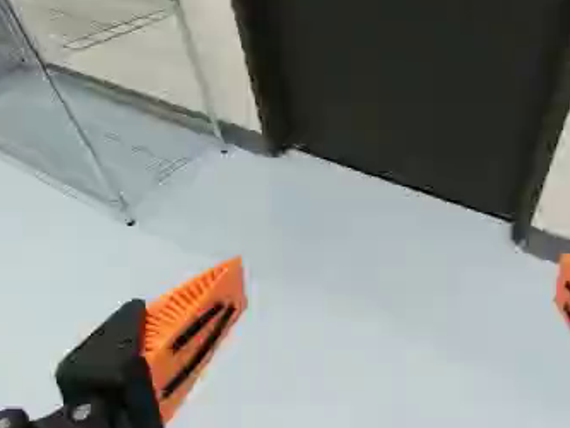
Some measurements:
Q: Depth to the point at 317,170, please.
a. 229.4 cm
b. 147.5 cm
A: b
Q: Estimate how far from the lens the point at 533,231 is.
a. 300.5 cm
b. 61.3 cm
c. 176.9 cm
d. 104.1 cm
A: d
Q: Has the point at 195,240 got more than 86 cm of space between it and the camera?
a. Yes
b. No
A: a
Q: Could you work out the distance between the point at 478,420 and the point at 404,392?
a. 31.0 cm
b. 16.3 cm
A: b
